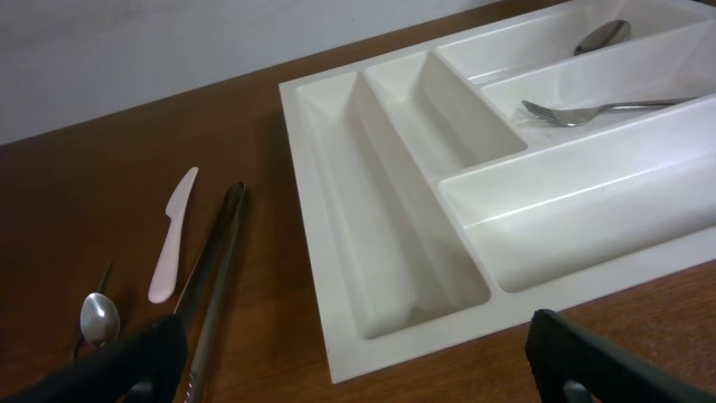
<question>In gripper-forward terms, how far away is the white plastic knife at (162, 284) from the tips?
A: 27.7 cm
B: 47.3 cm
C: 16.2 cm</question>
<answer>C</answer>
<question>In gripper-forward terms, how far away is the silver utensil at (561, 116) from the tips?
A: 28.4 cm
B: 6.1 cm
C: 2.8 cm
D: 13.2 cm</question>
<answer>A</answer>
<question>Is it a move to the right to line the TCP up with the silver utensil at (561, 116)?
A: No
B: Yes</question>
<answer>B</answer>
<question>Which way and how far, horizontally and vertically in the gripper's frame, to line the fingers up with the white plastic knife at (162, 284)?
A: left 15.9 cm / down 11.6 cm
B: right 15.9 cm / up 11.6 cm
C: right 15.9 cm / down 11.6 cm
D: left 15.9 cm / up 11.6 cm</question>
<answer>A</answer>
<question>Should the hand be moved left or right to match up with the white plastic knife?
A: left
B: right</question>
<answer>A</answer>
